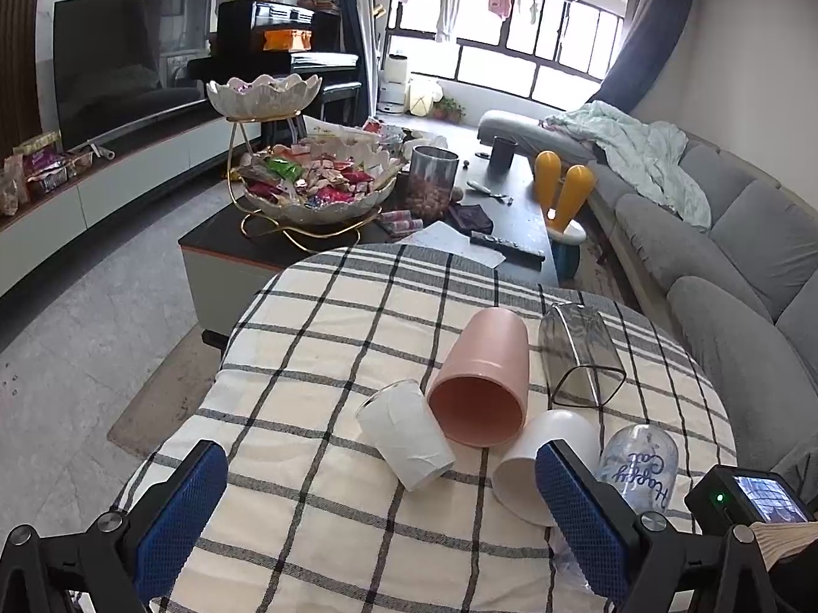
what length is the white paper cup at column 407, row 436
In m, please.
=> It measures roughly 0.069 m.
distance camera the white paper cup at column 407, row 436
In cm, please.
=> I'd say 23.6 cm.
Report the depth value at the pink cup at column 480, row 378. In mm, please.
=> That's 262 mm.
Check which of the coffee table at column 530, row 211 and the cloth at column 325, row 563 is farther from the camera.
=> The coffee table is farther.
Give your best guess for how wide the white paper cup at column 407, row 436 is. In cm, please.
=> Just about 4.5 cm.
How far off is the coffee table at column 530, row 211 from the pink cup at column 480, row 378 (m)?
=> Just about 0.814 m.
